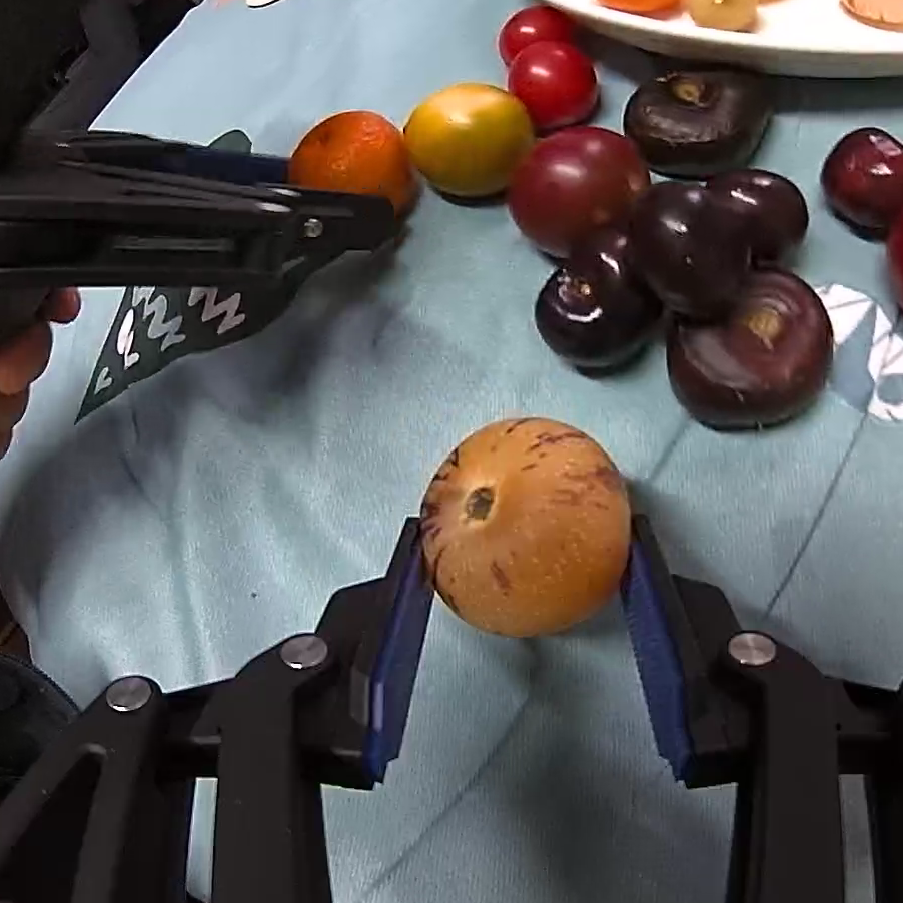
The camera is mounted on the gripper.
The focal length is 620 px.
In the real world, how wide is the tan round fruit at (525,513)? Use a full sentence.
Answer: For the tan round fruit at (525,513), the width is 1.5 inches.
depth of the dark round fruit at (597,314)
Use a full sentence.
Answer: The dark round fruit at (597,314) lies at roughly 5.7 inches from the camera.
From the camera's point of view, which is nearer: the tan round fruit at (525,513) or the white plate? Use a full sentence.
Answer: For the tan round fruit at (525,513) versus the white plate, closer to the camera is the tan round fruit.
